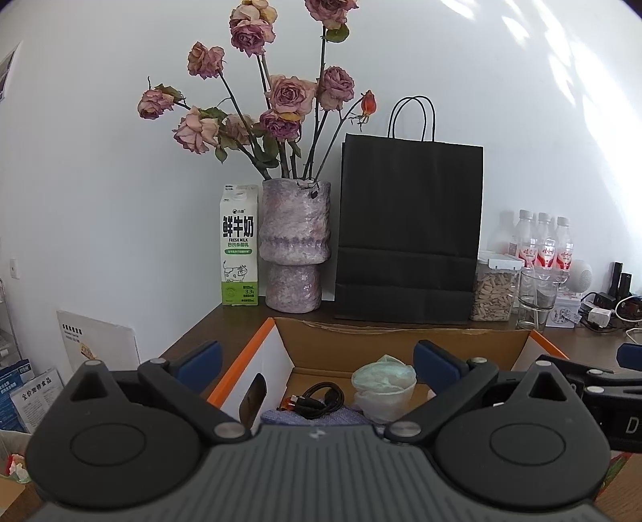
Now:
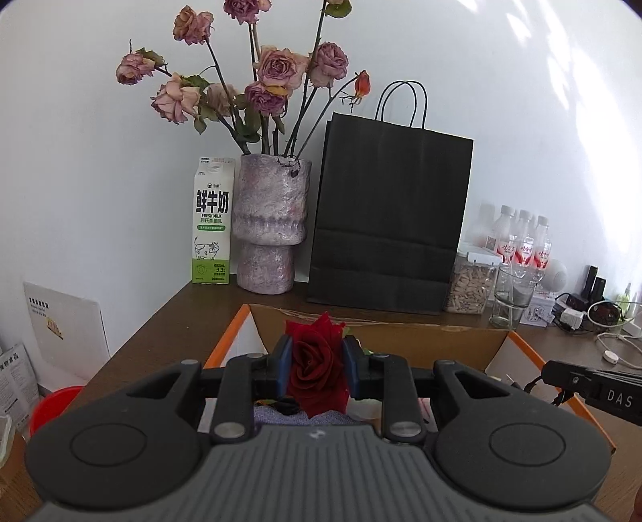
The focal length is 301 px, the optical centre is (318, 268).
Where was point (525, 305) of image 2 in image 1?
[550, 307]
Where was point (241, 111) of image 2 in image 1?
[259, 138]
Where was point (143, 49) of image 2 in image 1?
[161, 85]
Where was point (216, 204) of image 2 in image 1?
[241, 228]
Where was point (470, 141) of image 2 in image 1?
[480, 149]
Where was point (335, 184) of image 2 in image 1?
[354, 203]
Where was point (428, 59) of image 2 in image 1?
[433, 72]
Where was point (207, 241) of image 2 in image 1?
[235, 265]
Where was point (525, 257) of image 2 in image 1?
[547, 260]
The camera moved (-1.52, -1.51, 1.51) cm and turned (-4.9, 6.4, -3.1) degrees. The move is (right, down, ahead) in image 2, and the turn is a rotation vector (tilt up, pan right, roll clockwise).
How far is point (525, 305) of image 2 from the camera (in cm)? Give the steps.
Match in image 1: (550, 307)
Lens distortion: too large to triangulate
Depth by eye ≈ 49.7 cm
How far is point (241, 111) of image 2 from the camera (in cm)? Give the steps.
Match in image 1: (259, 138)
Lens distortion: too large to triangulate
Depth by eye ≈ 45.5 cm
